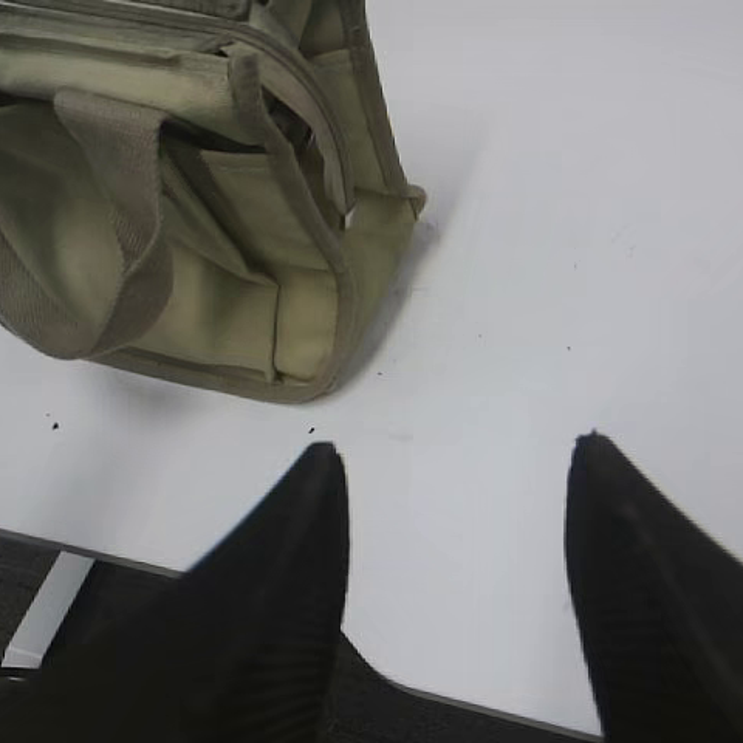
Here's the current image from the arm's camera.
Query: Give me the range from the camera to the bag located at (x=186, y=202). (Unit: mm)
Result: 305 mm from the camera.
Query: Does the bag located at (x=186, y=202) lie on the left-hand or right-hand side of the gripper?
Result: Left, I think.
